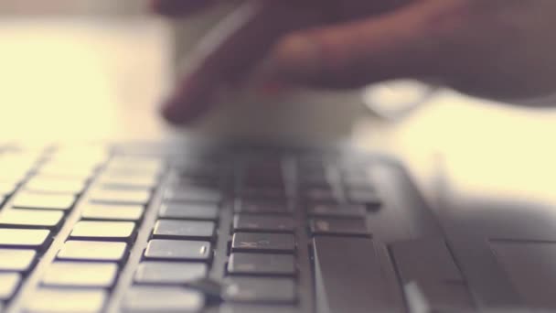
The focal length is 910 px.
(1) What's the spatial distance between the surface at (173, 206) and the keyboard key at (80, 275) in cm?
Solution: 4.6cm
(2) How far from the camera would you say the keyboard key at (80, 275) is in cm?
Solution: 18.4cm
(3) What is the depth value of the surface at (173, 206) in cm?
Solution: 22.5cm
